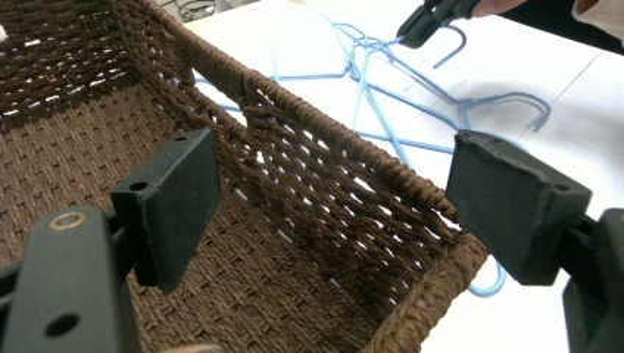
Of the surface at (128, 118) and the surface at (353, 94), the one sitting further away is the surface at (353, 94).
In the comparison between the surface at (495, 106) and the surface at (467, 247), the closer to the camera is the surface at (467, 247).
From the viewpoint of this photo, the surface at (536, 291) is 21.8 centimetres away.
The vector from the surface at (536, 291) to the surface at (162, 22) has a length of 32.7 centimetres.
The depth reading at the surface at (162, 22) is 23.2 centimetres.
